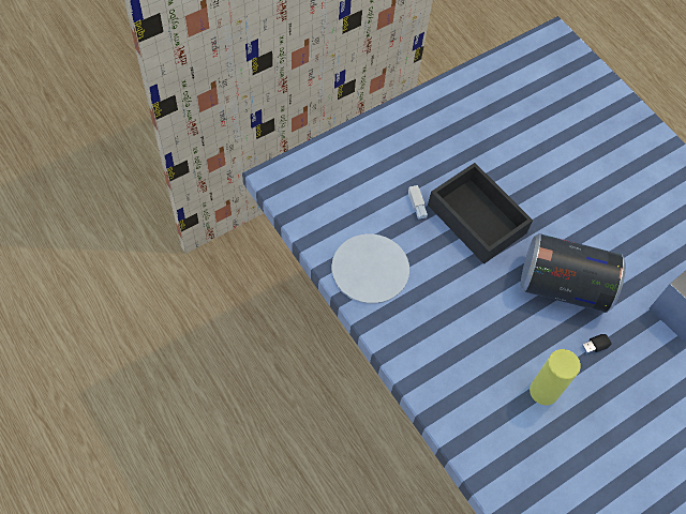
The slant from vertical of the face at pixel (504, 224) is 89 degrees.
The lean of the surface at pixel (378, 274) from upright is 90 degrees.
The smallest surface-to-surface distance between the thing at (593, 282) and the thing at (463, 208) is 0.02 m.
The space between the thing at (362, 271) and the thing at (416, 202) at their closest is 0.05 m.
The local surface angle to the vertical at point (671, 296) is 0 degrees.
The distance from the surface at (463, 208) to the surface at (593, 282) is 0.20 m.
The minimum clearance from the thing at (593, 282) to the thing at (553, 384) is 0.09 m.
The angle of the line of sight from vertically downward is 29 degrees.
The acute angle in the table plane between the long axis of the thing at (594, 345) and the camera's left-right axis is 23 degrees.
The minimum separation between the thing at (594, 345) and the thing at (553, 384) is 0.06 m.
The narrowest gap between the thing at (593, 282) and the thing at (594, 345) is 0.03 m.
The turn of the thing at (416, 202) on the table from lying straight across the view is 76 degrees.
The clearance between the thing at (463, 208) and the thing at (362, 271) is 0.07 m.
